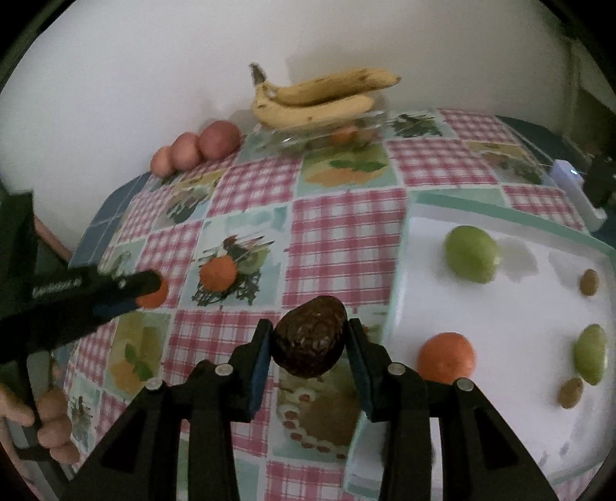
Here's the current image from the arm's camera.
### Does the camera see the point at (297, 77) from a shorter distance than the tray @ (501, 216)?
no

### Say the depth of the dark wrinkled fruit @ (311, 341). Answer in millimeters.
It's about 102 mm away.

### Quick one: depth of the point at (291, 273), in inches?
The depth is 8.4 in.

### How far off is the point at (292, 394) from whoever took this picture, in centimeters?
Maybe 15.6 cm.

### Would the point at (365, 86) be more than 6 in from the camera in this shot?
yes

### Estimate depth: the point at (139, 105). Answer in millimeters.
356 mm from the camera.

